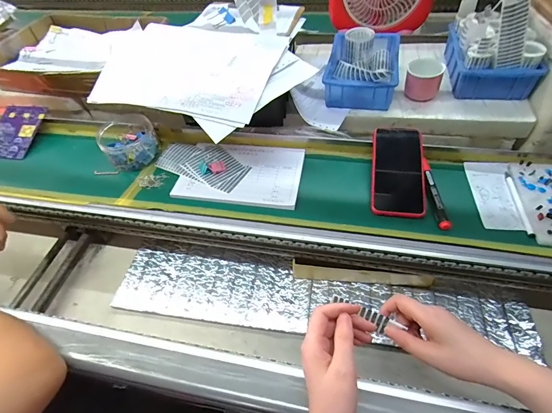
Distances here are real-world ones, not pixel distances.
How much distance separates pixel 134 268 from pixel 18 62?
1.808ft

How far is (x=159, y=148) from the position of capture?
0.61m

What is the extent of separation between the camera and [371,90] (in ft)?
1.85

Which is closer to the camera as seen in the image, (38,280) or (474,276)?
(474,276)

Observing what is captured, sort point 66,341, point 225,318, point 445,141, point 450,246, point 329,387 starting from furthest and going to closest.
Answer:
point 445,141, point 225,318, point 450,246, point 66,341, point 329,387

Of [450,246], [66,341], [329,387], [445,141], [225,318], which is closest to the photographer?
[329,387]

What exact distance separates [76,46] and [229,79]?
0.49 meters

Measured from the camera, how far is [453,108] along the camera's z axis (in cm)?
57.0

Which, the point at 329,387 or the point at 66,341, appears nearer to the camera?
the point at 329,387

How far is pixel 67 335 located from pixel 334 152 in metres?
0.48

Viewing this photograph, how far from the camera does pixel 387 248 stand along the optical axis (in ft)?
1.49

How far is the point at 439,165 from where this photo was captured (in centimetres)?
54.1

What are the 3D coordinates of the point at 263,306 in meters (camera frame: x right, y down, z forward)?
(-0.020, 0.160, 0.516)

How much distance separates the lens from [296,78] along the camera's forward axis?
0.53m

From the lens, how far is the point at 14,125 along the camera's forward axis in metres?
0.66

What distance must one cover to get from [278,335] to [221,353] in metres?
0.13

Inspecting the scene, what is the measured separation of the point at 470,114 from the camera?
0.56m

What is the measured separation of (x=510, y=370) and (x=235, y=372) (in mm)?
276

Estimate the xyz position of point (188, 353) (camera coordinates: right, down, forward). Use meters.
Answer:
(-0.102, 0.172, 0.376)

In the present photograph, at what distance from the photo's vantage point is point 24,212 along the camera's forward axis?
567 millimetres

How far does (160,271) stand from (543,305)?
621 mm

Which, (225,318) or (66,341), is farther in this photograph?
(225,318)

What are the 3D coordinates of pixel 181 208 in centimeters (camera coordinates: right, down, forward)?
(-14.9, 0.3, 50.8)
